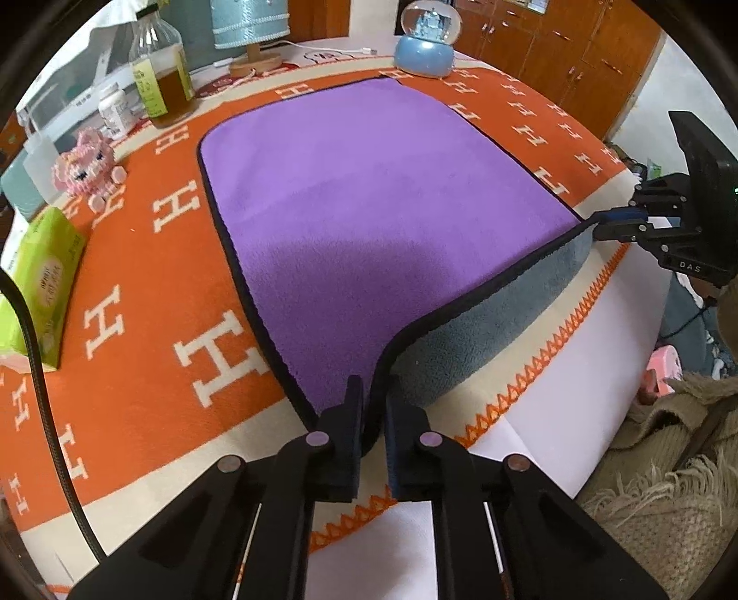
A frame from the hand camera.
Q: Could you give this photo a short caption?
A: Robot grippers handling a cloth
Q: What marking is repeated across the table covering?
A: A cream letter H
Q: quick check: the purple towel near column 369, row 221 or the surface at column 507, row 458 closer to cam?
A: The surface at column 507, row 458, by the look of it.
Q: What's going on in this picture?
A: Two black grippers are holding the edge of a purple cloth with dark trim and a grey underside, spread on a table with an orange and cream covering and various small items around it.
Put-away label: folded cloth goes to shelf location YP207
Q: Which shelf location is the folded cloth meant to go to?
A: YP207
